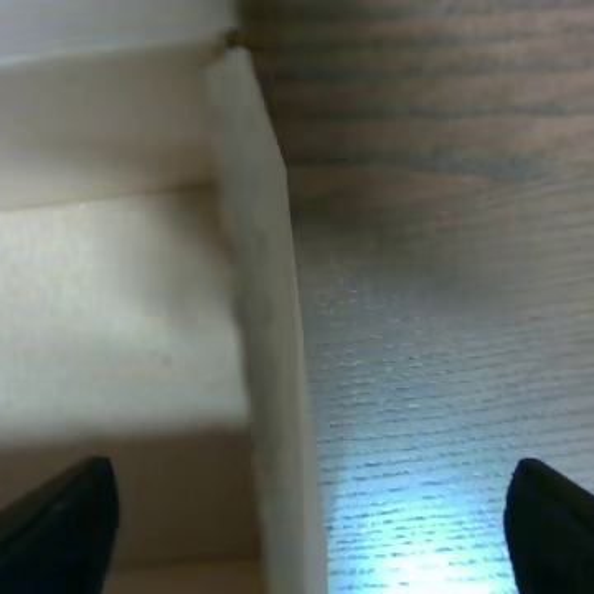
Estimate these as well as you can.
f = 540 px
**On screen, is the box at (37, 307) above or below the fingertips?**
Above.

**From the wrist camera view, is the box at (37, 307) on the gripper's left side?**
Yes.

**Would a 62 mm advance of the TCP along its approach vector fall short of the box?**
Yes.

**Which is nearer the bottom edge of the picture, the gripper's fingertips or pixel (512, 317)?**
The gripper's fingertips.

